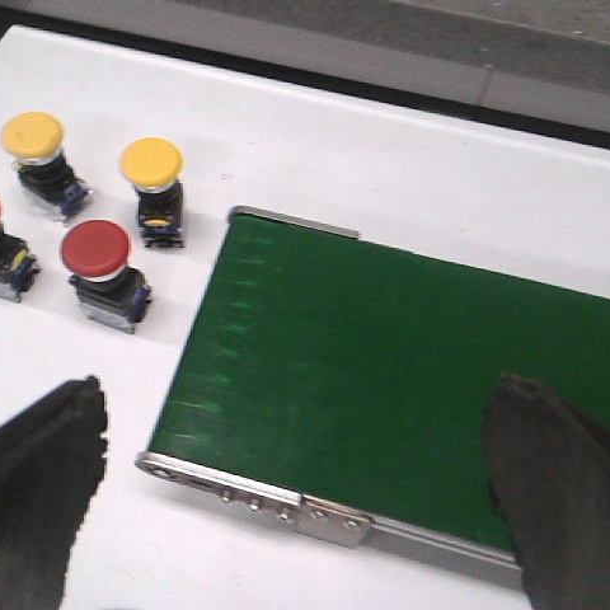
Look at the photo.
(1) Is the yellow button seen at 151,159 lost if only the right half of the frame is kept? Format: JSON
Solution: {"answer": "yes"}
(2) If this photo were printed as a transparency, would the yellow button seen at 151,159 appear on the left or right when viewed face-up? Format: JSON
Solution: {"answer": "left"}
